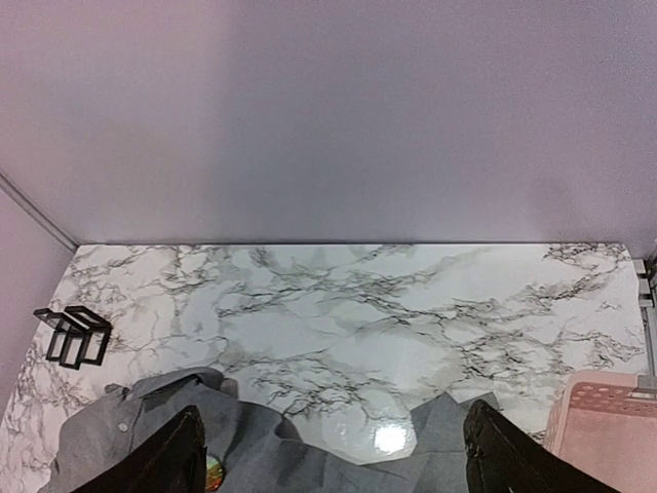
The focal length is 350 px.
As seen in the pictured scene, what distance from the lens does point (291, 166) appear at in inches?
14.63

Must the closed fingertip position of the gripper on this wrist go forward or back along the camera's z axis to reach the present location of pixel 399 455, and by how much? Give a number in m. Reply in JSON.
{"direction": "forward", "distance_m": 0.199}

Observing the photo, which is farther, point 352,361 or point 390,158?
point 352,361

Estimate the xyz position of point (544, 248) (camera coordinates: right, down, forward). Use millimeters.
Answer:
(255, 4, 364)

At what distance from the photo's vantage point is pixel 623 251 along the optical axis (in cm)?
31.9

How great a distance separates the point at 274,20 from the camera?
0.760 feet

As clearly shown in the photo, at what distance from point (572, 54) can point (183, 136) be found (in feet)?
1.276

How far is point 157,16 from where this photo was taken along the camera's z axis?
0.782 feet

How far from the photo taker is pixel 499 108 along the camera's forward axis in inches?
9.86

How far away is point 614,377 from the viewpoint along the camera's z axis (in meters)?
0.194

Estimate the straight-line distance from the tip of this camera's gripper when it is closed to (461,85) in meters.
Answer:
0.256

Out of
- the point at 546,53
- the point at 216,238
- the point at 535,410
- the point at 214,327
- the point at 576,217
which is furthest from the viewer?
the point at 216,238

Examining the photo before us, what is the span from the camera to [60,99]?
1.119 ft

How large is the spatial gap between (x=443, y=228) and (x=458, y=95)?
17.9 cm

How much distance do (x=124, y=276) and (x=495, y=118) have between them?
0.656 metres

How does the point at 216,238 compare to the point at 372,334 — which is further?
the point at 216,238

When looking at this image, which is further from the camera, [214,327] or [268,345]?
[214,327]

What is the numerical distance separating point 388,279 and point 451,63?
0.845ft

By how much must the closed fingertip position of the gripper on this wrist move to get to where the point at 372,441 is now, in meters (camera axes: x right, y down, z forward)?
(0.041, 0.142, 0.217)

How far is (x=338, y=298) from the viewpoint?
1.387ft

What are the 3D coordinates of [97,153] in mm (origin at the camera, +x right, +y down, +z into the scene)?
(-343, -134, 425)

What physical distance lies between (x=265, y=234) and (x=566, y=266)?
1.319 ft

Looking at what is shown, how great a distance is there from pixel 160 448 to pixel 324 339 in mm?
336

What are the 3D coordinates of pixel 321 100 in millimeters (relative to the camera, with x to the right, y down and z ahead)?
(-7, -127, 291)

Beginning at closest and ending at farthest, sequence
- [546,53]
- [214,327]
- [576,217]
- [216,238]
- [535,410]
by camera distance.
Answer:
[546,53]
[535,410]
[576,217]
[214,327]
[216,238]

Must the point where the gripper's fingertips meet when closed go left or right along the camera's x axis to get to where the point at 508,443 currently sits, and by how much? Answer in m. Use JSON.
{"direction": "right", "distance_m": 0.041}

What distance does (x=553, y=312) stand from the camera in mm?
318
